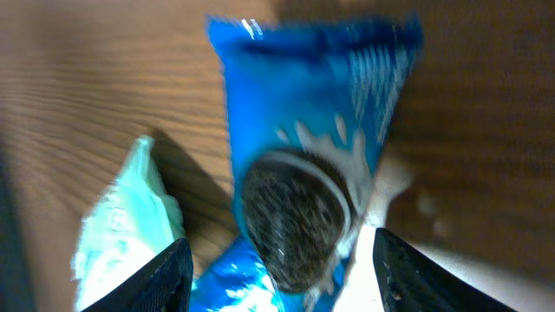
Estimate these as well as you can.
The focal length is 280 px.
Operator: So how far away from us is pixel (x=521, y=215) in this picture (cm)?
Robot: I'd say 7.9 cm.
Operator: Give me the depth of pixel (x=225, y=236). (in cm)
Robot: 14.5 cm from the camera.
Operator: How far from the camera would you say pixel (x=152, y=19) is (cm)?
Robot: 14.3 cm.
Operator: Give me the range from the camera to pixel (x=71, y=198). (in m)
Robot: That's 0.239 m.
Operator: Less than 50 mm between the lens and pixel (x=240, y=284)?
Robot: no
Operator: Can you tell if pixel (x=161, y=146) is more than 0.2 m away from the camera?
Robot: no
